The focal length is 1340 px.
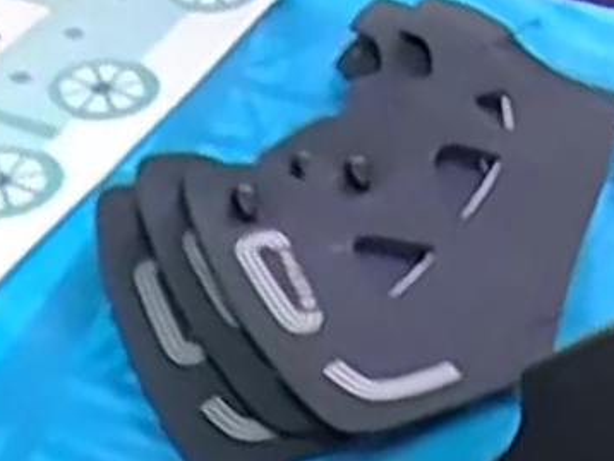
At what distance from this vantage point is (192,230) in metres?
0.409

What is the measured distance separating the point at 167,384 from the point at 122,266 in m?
0.048

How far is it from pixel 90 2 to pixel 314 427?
0.264m

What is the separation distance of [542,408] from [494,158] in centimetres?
23.9

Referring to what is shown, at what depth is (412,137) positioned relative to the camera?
444mm

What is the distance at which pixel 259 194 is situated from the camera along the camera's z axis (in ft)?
1.373

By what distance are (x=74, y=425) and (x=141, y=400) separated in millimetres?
20

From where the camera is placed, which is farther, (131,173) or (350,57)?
(350,57)

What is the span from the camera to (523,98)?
0.466 m

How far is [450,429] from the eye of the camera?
36.4 cm

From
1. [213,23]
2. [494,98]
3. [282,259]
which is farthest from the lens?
[213,23]

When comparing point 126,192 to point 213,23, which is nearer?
point 126,192

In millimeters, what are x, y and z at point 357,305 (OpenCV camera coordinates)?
(14, 21, 379)

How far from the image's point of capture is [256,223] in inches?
16.23

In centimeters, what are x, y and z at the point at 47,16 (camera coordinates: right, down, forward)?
(-10.6, -8.8, 54.6)

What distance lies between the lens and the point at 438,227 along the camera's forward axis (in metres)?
0.412

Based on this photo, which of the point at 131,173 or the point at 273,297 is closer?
the point at 273,297

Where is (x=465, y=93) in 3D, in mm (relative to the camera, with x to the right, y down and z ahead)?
(56, -48, 467)

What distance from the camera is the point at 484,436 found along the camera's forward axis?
364mm

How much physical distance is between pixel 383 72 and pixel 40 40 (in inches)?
5.61

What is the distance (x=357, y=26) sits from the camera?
1.701 feet

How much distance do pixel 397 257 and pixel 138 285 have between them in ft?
0.257

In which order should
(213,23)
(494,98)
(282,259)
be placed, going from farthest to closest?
(213,23) > (494,98) > (282,259)
